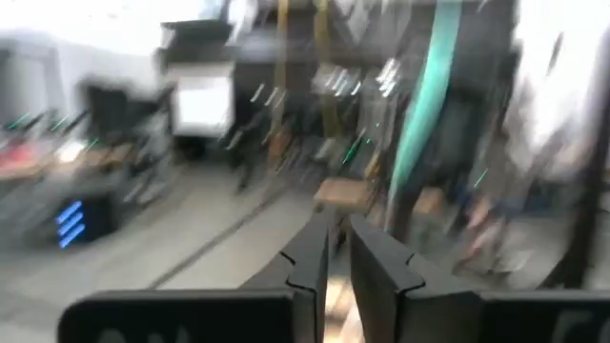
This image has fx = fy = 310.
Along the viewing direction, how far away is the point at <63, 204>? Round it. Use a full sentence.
The z-distance from the camera to the point at <63, 204> is 2.8 m.
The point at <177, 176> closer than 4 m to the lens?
no
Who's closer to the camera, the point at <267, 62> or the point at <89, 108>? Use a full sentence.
Between the point at <267, 62> and the point at <89, 108>, the one that comes first in depth is the point at <89, 108>.
